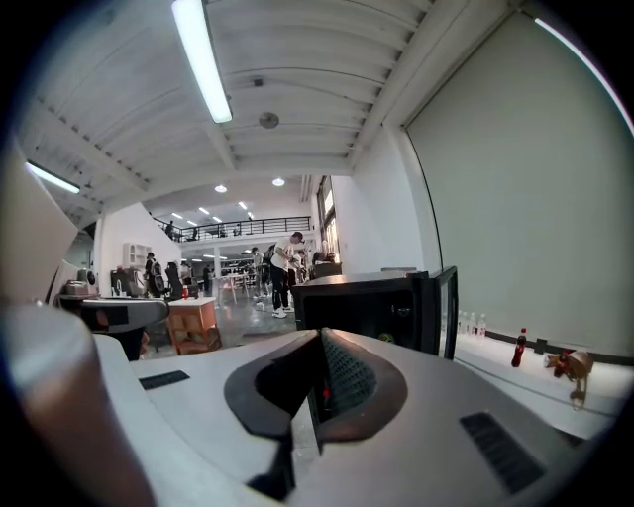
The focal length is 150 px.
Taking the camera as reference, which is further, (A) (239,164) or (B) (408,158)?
(A) (239,164)

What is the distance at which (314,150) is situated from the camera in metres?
2.386

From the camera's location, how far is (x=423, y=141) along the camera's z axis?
1.268 meters

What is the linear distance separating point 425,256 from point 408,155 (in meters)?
1.170

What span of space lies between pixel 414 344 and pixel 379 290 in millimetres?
189

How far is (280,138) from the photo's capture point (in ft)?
6.466

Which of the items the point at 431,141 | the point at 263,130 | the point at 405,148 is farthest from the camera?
the point at 263,130

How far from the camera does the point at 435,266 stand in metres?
1.247

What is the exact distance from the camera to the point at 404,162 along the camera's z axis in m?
1.387

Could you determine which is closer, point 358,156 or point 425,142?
point 425,142

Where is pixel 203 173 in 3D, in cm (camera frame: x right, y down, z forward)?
(-199.1, -139.3, 205.0)

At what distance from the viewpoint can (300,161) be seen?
8.037ft

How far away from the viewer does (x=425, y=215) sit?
1314 mm

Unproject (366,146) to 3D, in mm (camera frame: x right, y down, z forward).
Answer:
(761, -1753, 2077)

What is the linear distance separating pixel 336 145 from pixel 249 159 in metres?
1.542

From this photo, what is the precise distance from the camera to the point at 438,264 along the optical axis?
1.253 meters

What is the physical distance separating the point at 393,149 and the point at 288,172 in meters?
1.730

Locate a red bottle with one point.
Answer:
(518, 347)
